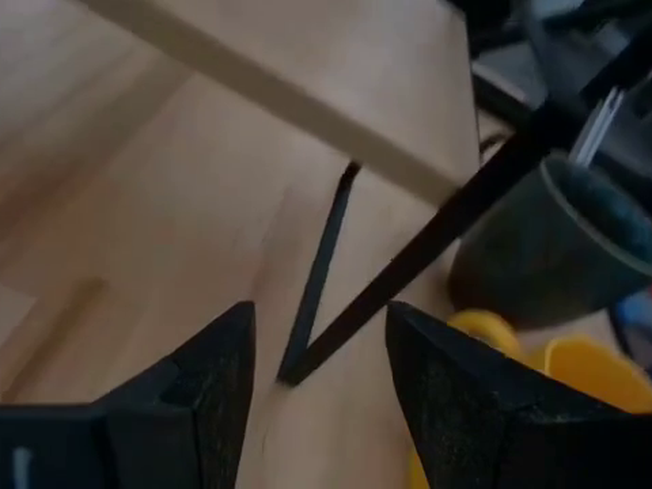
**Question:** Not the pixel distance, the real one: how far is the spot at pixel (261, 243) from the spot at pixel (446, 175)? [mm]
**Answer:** 167 millimetres.

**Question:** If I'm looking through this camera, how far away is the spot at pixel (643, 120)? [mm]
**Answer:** 4175 millimetres.

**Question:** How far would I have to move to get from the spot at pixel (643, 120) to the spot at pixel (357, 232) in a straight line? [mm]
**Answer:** 4874 millimetres.

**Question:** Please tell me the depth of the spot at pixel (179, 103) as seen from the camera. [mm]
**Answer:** 326 millimetres.

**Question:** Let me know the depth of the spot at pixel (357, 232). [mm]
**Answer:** 338 millimetres.

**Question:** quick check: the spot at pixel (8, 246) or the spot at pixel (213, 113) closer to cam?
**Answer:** The spot at pixel (8, 246).

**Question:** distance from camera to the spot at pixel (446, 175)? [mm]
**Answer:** 134 millimetres.

